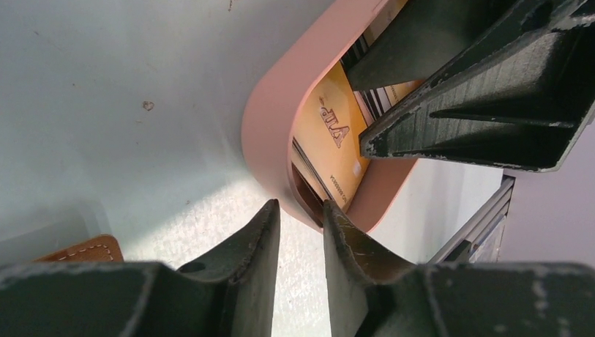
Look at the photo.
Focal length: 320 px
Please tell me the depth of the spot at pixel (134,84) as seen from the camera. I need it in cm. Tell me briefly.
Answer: About 12.0 centimeters.
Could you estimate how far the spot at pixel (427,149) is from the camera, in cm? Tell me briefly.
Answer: Roughly 14.3 centimeters.
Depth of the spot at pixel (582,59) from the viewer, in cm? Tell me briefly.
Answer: Its depth is about 10.4 centimeters.
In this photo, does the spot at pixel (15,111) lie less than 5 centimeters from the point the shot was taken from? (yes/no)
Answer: no
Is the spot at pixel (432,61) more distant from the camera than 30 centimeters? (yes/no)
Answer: no
